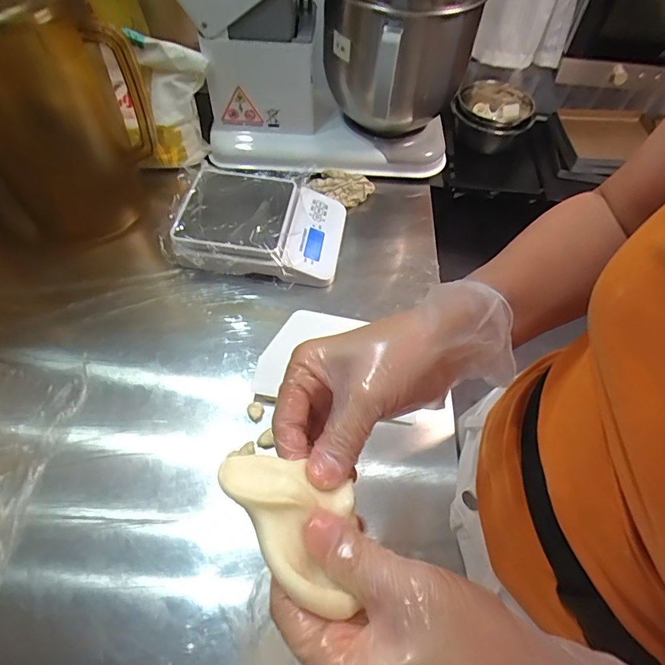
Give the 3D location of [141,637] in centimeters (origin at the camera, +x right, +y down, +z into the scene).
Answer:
(-17.0, 27.1, 40.5)

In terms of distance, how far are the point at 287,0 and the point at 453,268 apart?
1.208 metres

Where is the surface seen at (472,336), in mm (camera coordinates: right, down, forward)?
(76, 2, 245)

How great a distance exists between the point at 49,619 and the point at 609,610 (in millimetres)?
455

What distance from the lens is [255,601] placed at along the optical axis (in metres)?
0.422

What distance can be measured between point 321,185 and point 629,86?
156.3cm

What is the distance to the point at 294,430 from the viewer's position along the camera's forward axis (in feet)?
0.765

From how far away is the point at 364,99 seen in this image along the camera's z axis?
0.693m

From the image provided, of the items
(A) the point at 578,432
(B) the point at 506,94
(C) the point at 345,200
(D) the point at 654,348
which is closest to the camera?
(D) the point at 654,348

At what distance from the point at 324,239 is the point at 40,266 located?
1.546 feet

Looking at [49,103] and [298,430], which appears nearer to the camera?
[298,430]

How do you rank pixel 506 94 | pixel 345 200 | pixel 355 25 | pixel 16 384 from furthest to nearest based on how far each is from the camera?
pixel 506 94
pixel 345 200
pixel 355 25
pixel 16 384

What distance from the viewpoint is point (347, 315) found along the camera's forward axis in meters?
0.615

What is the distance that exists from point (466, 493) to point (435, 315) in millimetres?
208

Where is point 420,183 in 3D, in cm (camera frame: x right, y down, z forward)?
(15.5, -26.3, 80.1)

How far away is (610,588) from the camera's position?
0.257m

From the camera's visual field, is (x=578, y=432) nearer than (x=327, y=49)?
Yes

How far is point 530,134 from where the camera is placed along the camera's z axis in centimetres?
163.9

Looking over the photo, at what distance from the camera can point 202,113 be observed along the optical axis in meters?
0.763

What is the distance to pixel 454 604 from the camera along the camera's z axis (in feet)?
0.597

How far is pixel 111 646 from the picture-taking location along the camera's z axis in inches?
15.87

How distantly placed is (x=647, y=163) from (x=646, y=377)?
174mm

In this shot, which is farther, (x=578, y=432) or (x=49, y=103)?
(x=49, y=103)
